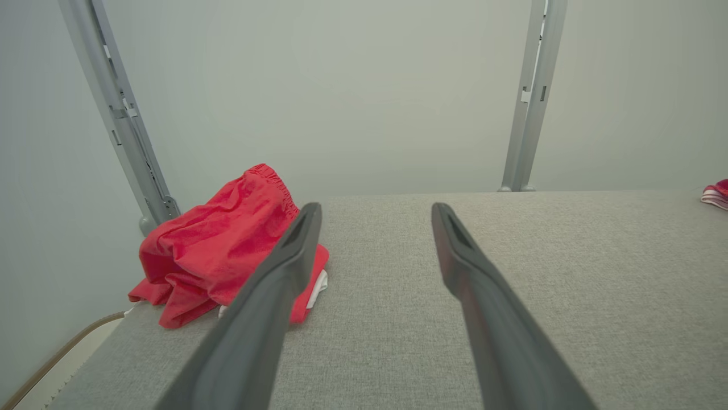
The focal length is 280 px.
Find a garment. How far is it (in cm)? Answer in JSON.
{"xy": [203, 251], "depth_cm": 23.5}
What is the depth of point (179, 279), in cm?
24.8
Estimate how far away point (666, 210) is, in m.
0.37
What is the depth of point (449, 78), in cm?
64.1
